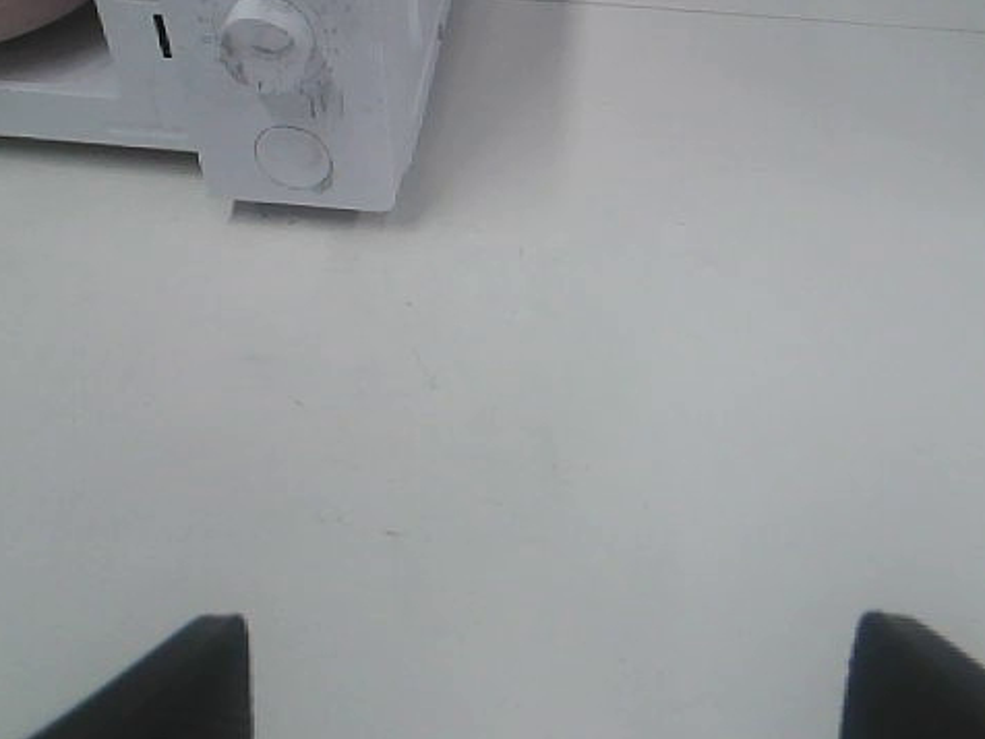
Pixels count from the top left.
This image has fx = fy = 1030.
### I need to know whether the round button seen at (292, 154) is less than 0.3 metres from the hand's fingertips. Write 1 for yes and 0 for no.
0

